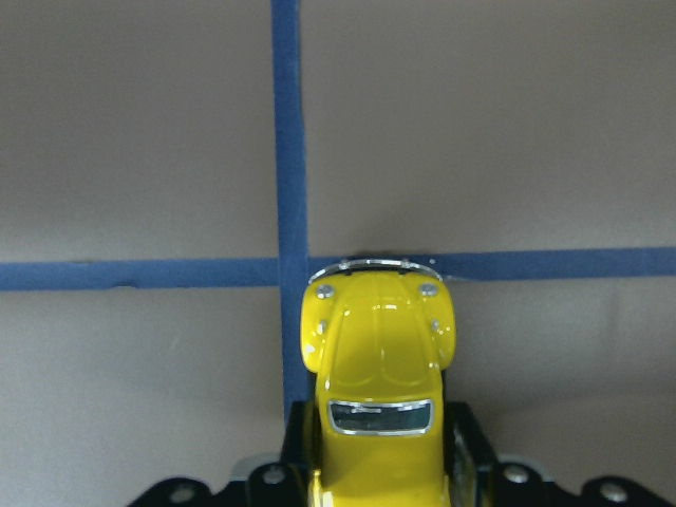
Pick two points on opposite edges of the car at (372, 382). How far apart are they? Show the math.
Real size ≈ 3.6 cm
Edges: (316, 382), (443, 382)
Size in pixels = 443 − 316 = 127 px
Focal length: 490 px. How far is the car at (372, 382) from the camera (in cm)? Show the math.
Distance from the camera = focal length × real size / size in pixels = 490 × 3.6 / 127 = 13.9 cm
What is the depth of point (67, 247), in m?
0.17
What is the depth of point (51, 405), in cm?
17.6
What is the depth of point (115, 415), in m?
0.18
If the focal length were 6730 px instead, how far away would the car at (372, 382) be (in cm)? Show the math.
Distance from the camera = focal length × real size / size in pixels = 6730 × 3.6 / 127 = 190.8 cm
